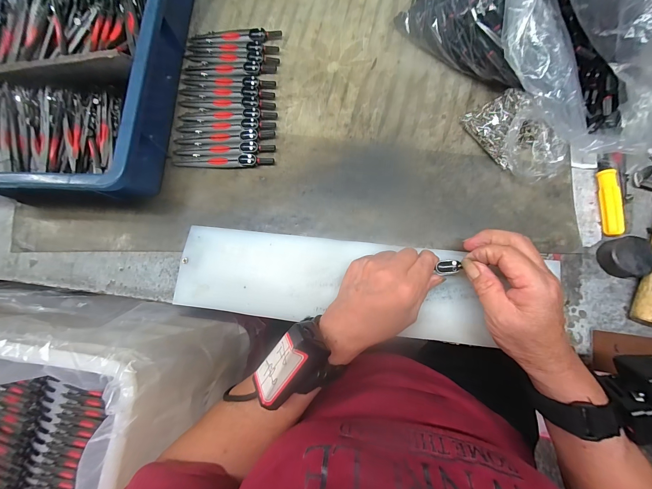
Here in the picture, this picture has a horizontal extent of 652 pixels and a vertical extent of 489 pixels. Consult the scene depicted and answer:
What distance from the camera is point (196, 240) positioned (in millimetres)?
325

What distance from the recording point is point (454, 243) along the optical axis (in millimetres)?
302

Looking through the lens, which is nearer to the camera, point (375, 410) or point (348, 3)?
point (375, 410)

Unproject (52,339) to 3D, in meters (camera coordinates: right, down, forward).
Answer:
(-0.233, 0.081, 0.236)

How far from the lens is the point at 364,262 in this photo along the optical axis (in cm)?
26.2

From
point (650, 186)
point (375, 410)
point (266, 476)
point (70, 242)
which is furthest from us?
point (70, 242)

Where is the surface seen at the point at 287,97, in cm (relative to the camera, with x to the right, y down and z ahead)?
(-5.0, -19.0, 35.7)

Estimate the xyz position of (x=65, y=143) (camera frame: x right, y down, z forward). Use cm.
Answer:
(-31.7, -12.3, 33.7)

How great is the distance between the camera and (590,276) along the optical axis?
285 mm

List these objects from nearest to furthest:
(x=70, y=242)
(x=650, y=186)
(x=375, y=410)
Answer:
1. (x=375, y=410)
2. (x=650, y=186)
3. (x=70, y=242)

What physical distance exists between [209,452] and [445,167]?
363 mm

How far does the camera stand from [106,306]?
1.203 ft

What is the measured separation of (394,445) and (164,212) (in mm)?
346

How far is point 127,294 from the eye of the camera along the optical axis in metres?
0.328

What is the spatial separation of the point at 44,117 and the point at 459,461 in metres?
0.546

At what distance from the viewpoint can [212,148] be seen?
13.65 inches

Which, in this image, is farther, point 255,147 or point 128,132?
point 255,147

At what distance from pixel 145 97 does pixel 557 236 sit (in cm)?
46.3

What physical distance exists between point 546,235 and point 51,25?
2.009 ft

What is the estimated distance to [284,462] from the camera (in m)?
0.200

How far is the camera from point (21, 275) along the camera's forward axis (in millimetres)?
346

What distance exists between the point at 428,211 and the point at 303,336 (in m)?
0.201
